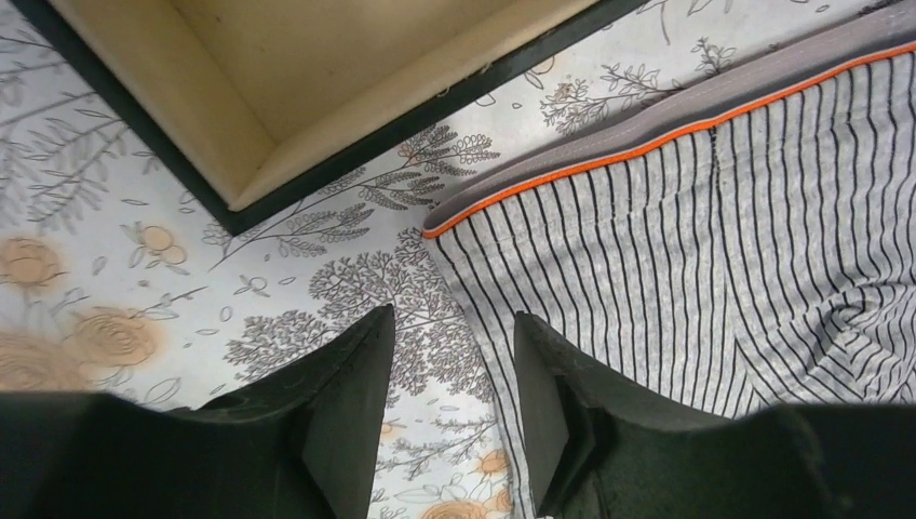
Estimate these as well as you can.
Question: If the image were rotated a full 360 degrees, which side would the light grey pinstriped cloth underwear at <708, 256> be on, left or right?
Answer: right

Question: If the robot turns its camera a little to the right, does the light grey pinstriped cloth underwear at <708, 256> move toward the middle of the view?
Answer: yes

